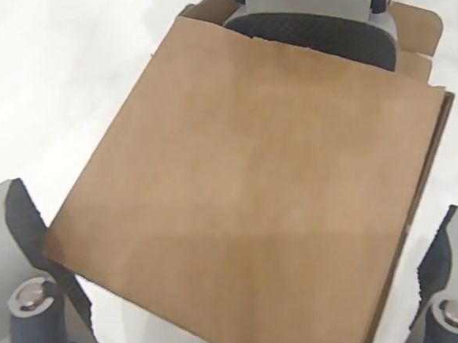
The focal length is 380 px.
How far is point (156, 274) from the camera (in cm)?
9.3
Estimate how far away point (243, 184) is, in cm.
10.0
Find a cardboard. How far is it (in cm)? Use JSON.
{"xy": [248, 194], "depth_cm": 9.9}
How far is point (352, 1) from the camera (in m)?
0.109
